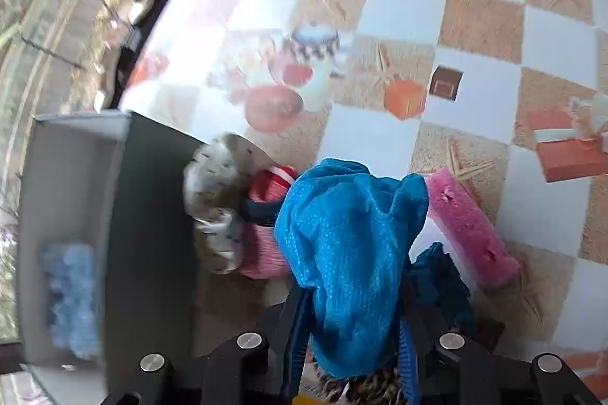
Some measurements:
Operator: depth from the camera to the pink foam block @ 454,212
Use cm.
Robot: about 16.0 cm
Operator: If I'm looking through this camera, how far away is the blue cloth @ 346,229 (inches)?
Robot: about 3.6 in
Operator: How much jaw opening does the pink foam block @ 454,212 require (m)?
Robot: about 0.023 m
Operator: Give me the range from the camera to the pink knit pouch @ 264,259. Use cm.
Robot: about 19.7 cm
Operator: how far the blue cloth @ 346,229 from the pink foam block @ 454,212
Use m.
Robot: about 0.088 m
